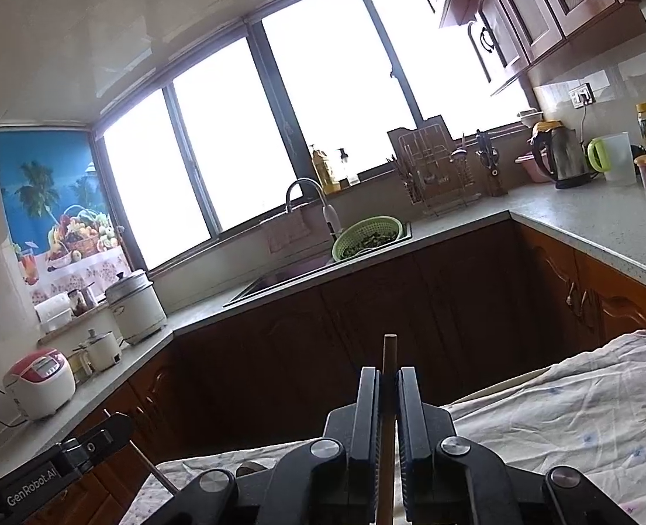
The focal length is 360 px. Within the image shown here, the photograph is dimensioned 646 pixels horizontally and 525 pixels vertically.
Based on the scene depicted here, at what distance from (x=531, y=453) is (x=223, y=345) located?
4.362ft

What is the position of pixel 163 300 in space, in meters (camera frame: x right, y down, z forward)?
(-1.044, 0.230, 2.178)

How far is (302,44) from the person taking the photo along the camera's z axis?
5.994 feet

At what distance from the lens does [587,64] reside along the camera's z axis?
3.165 ft

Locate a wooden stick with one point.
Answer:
(389, 445)

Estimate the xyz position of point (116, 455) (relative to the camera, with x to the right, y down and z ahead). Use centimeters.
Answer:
(-73.7, 62.5, 95.2)

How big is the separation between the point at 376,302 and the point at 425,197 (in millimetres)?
551

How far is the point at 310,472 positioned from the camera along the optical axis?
0.221ft

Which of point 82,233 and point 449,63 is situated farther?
point 82,233

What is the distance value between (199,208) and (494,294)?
5.806ft

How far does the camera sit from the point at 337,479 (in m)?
0.071

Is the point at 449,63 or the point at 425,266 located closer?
the point at 425,266

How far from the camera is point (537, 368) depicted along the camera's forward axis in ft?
3.807

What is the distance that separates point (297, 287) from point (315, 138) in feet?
3.281

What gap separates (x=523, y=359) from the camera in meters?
1.178

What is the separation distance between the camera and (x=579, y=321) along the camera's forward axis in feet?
2.316

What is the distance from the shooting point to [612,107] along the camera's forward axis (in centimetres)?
91.3

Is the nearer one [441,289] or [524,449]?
[524,449]
